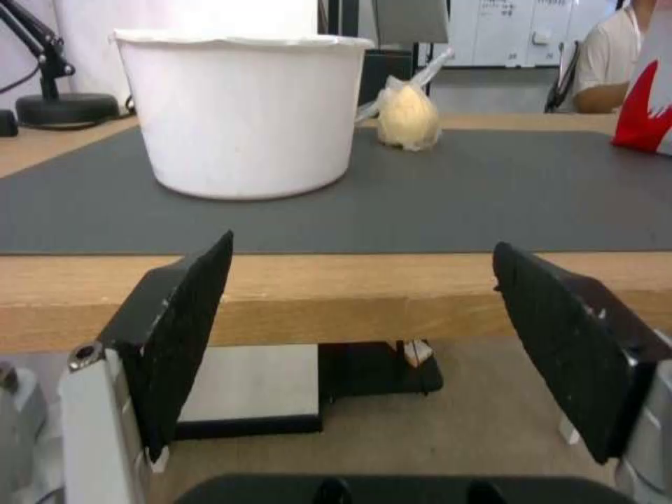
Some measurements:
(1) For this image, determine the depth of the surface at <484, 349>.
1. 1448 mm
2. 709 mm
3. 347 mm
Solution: 1
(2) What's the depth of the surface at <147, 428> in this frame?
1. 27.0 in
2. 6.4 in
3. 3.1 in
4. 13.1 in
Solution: 3
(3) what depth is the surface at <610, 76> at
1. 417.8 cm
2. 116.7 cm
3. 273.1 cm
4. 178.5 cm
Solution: 4
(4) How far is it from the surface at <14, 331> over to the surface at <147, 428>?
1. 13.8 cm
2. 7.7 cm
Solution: 1
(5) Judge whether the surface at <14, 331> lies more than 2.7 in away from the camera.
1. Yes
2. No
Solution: 1
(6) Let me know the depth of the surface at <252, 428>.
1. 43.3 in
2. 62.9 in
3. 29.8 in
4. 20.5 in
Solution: 1
